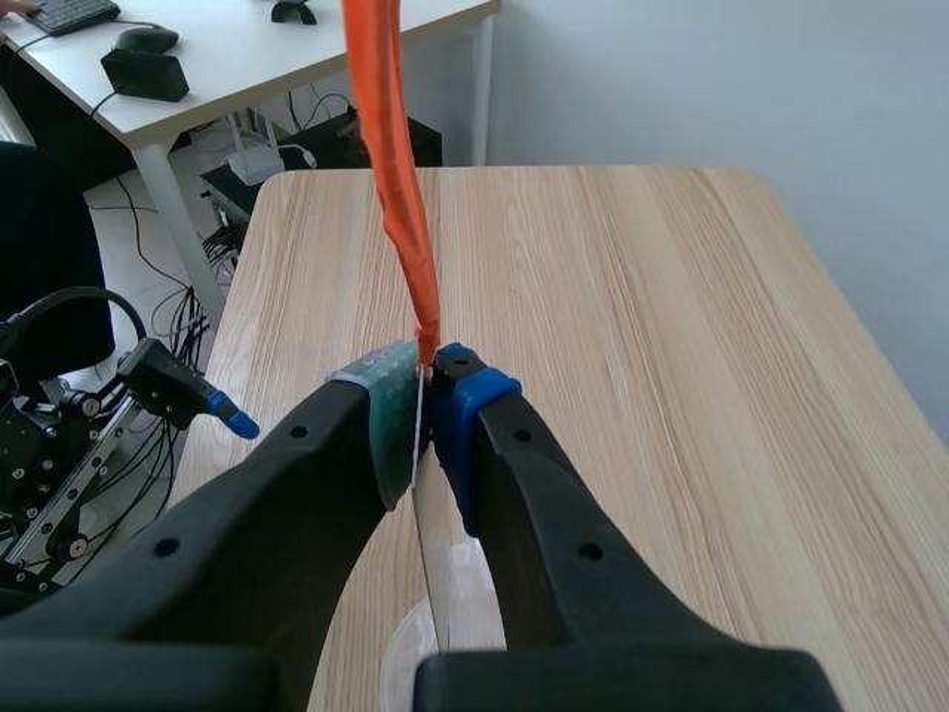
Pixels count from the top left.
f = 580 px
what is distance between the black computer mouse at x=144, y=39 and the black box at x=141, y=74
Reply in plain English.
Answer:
roughly 0.122 meters
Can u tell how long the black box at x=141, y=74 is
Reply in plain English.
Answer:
About 0.110 meters, I think.
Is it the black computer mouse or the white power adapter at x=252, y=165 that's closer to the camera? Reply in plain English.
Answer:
The nearer one is the black computer mouse.
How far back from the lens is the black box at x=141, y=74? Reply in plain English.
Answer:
Somewhere near 0.785 meters.
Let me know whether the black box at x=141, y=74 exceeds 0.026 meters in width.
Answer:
Yes.
